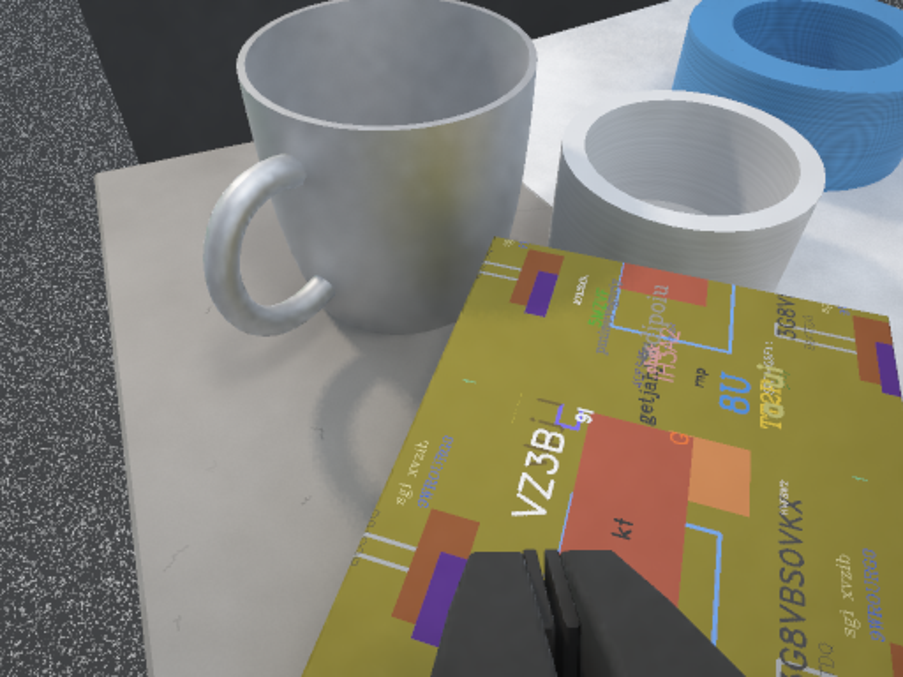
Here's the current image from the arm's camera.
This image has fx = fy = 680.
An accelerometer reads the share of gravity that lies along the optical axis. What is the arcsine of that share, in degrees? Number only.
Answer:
47
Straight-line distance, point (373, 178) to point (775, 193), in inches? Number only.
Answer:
6.4
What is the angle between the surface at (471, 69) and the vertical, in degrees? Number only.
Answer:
1
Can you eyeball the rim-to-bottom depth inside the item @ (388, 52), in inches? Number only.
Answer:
3.4
